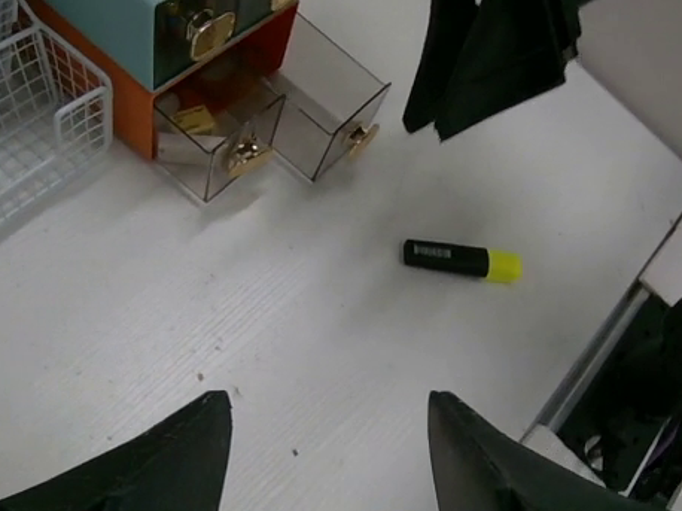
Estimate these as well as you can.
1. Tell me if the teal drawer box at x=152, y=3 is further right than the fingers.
no
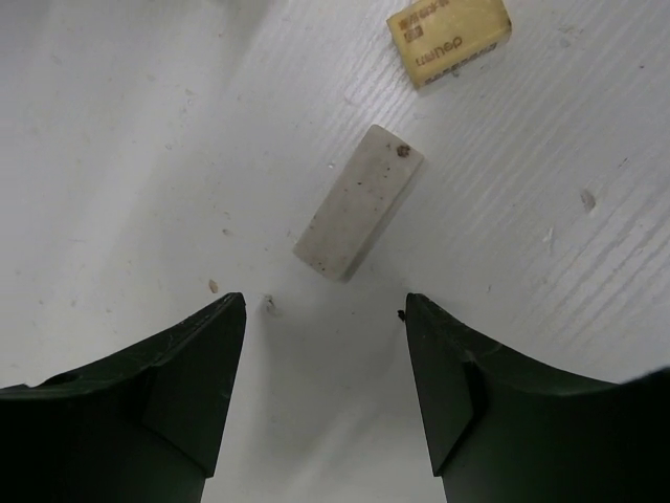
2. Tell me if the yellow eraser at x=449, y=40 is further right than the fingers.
yes
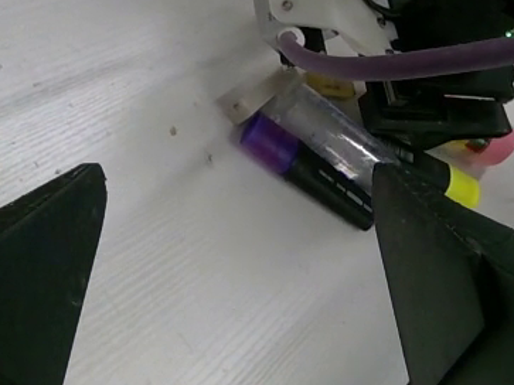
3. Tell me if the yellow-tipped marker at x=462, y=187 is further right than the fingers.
yes
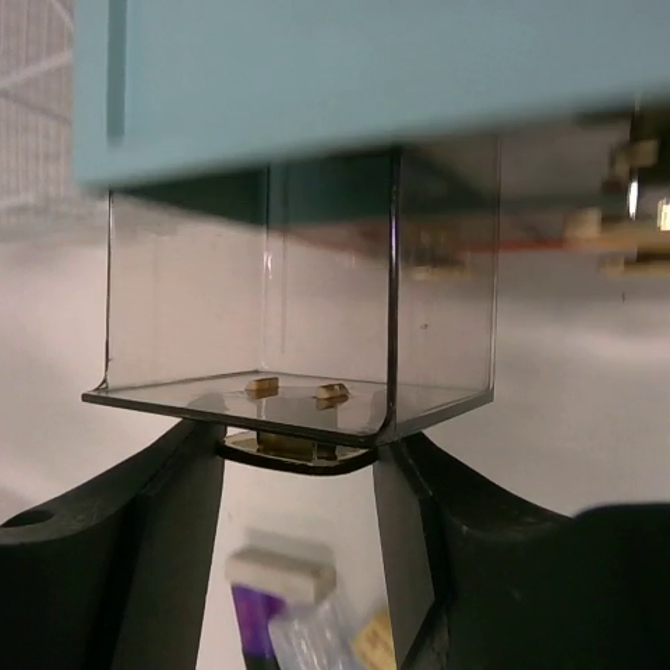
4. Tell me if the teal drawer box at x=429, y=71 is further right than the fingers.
yes
